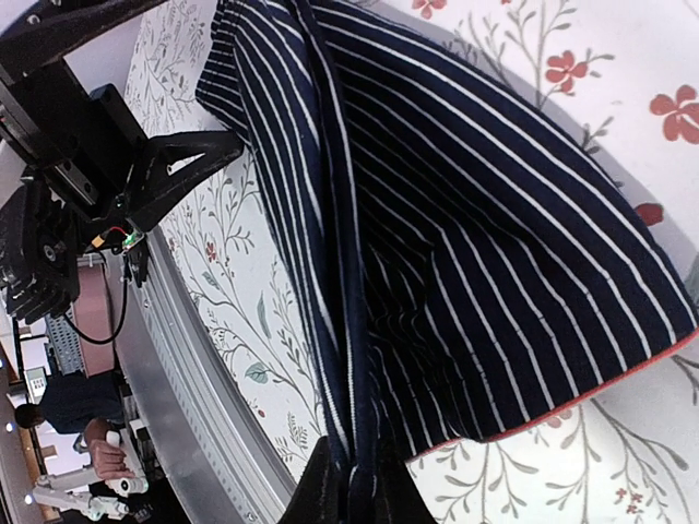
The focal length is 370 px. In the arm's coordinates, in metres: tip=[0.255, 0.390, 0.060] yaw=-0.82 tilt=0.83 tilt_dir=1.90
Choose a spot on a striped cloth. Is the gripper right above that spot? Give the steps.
Striped cloth: at (478, 278)
Spot straight below the gripper: (441, 393)
Gap right in the picture ~ 0.009 m
Gap up in the picture ~ 0.042 m
Picture right, in the arm's axes = (cos(yaw), sin(yaw)) = (cos(-0.82), sin(-0.82)) = (0.682, -0.731)
Picture up, in the arm's axes = (-sin(yaw), cos(yaw)) = (0.731, 0.682)
Move = gap right * picture right + gap up * picture up = 0.009 * (0.682, -0.731) + 0.042 * (0.731, 0.682) = (0.037, 0.022) m
New position = tip + move = (0.255, 0.390) + (0.037, 0.022) = (0.292, 0.412) m
Distance to move = sqrt(0.037**2 + 0.022**2) = 0.043 m
Lined up (within 0.02 m)? 0.043 >= 0.02, so no
